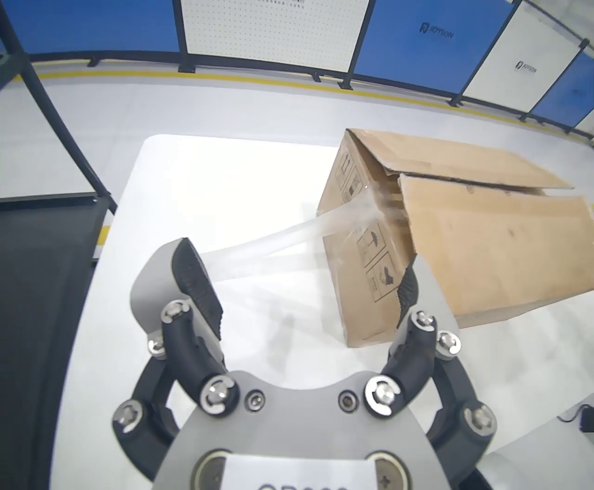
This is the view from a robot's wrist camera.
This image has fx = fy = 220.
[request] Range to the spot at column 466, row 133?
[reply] Looks like 7.0 feet.
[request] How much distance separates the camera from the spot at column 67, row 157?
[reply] Estimated at 3.3 feet.
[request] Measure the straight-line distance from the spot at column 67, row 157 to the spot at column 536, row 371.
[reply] Estimated: 5.9 feet.
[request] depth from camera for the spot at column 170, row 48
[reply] Close to 5.3 feet.
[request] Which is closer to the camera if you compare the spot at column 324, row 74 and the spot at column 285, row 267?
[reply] The spot at column 285, row 267, it seems.
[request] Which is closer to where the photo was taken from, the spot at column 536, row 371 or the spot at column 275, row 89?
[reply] Pretty sure it's the spot at column 536, row 371.
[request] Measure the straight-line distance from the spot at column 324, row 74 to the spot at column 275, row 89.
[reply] Approximately 1.8 feet.
